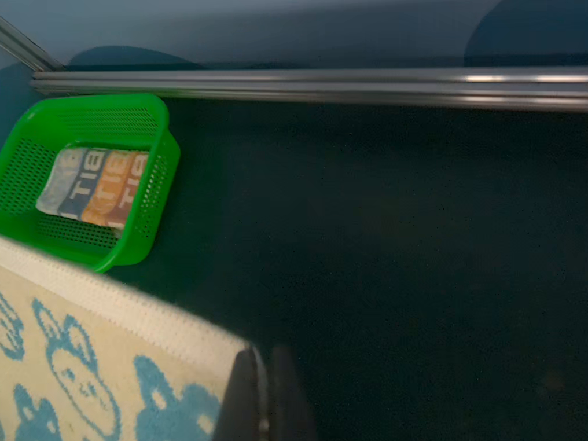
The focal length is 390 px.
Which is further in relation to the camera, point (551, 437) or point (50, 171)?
point (50, 171)

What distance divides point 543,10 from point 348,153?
25.8cm

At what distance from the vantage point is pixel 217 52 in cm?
55.4

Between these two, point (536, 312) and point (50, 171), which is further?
point (50, 171)

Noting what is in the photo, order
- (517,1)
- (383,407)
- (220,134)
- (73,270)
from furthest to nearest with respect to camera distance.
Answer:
(220,134)
(383,407)
(517,1)
(73,270)

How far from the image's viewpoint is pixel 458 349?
1.443 ft

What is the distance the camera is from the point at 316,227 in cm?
52.8

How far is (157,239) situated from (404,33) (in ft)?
1.469

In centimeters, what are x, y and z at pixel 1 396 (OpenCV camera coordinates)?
(-18.1, 10.0, 24.1)

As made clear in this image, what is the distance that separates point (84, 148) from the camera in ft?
2.301

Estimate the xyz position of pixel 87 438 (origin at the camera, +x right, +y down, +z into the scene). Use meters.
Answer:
(-0.102, 0.098, 0.198)

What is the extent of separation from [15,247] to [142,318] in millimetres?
82

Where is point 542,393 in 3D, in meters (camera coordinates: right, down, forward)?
(0.222, 0.141, 0.409)

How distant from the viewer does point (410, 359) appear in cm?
45.1

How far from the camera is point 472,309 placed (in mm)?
446

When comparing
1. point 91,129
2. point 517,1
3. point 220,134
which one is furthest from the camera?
point 91,129

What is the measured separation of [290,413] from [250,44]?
1.690 feet

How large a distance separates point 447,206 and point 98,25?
22.50 inches

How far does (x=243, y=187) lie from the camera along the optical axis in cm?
58.6

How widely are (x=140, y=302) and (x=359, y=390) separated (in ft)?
1.229

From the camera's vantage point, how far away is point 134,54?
61.4cm

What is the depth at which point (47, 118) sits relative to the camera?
2.234 ft

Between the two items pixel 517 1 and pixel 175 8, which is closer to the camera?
pixel 517 1
